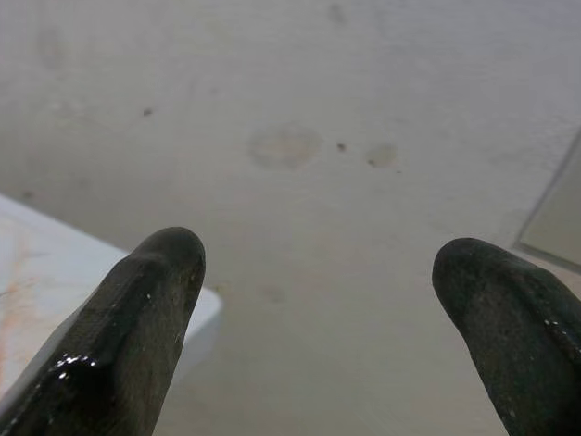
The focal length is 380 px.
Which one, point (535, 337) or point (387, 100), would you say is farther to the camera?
point (387, 100)

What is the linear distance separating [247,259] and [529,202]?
294 millimetres

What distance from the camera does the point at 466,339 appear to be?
0.087m

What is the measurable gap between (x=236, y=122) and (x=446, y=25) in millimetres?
226

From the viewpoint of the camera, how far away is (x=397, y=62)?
34.7 centimetres

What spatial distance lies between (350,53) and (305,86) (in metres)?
0.054

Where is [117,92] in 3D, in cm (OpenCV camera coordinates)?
(-21.5, -15.6, 46.1)

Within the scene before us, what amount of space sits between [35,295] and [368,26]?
359 millimetres

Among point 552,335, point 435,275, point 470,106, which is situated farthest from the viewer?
point 470,106

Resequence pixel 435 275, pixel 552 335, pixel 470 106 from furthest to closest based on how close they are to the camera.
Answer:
pixel 470 106 → pixel 435 275 → pixel 552 335

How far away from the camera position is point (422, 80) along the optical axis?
34.2 cm

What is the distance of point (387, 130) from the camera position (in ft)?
1.184

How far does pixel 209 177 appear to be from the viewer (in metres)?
0.437

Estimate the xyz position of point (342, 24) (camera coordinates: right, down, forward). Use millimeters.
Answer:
(50, -187, 357)

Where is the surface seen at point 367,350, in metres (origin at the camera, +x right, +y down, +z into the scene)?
(0.085, 0.147, 0.411)

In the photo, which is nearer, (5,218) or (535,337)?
(535,337)

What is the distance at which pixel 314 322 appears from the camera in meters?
0.427

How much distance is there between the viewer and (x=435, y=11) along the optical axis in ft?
1.078

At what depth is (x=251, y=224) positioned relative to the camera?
43.1 centimetres

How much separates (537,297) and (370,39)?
1.115 feet

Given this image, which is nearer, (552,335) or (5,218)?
(552,335)

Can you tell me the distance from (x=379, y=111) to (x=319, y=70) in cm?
7.4

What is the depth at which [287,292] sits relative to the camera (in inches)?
16.98
